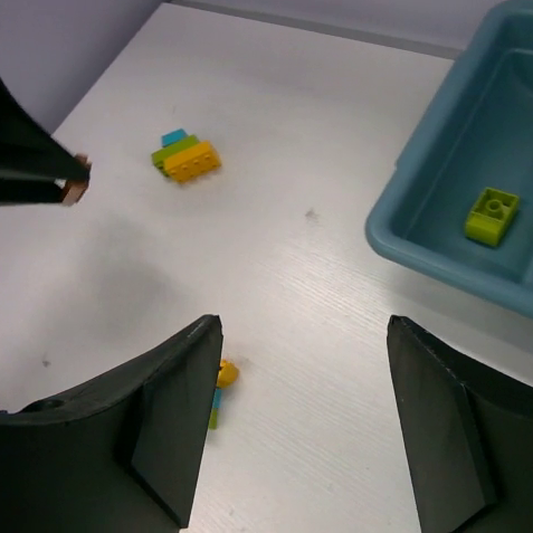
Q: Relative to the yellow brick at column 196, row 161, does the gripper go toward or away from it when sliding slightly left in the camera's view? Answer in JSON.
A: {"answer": "toward"}
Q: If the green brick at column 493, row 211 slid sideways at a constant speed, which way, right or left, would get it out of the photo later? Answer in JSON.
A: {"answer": "left"}
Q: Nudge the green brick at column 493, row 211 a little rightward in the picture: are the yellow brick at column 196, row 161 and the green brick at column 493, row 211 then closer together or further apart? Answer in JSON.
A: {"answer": "further apart"}
